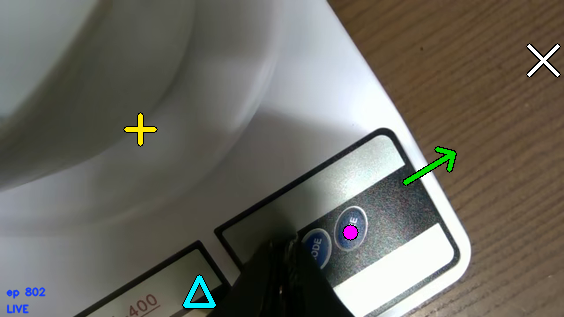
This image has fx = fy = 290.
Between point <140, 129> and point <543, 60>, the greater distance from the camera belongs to point <543, 60>.
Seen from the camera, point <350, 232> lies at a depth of 97mm.
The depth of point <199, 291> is 96mm.
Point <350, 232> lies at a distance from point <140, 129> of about 78mm.
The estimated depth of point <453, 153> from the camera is 116mm.
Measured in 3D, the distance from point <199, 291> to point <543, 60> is 162mm.
